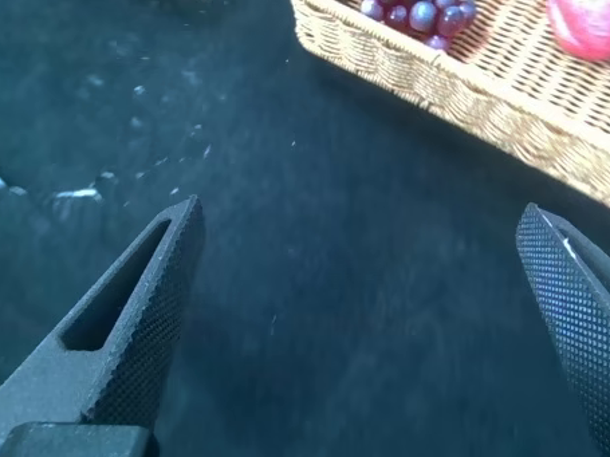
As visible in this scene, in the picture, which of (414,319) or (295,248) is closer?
(414,319)

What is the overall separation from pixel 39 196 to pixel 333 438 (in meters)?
0.304

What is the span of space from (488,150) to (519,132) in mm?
36

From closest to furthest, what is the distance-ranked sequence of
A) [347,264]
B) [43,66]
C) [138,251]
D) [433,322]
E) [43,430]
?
1. [43,430]
2. [138,251]
3. [433,322]
4. [347,264]
5. [43,66]

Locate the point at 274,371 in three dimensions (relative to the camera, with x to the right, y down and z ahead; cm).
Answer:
(-2.1, 10.0, 30.3)

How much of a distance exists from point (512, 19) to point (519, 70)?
42 mm

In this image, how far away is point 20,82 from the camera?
405 millimetres

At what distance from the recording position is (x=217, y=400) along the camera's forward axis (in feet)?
1.006

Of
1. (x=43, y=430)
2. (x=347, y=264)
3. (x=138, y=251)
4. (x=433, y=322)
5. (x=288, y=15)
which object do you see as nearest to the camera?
(x=43, y=430)

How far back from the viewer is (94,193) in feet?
1.191

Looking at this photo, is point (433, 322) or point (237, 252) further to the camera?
point (237, 252)

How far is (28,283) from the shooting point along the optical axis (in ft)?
1.169

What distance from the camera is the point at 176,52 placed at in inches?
15.00

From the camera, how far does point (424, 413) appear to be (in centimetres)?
27.7

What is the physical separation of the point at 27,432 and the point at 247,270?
259 mm

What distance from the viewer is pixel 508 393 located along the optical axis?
0.884 feet

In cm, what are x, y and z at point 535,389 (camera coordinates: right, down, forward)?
(14.7, 10.3, 26.7)

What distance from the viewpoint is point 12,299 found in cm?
35.6

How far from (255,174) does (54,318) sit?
19.2 centimetres

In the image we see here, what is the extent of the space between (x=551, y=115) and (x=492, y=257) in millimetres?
99

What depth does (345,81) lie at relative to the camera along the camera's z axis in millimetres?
344

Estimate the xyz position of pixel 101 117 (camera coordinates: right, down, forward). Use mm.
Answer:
(-173, -94, 380)

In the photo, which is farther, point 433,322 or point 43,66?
point 43,66
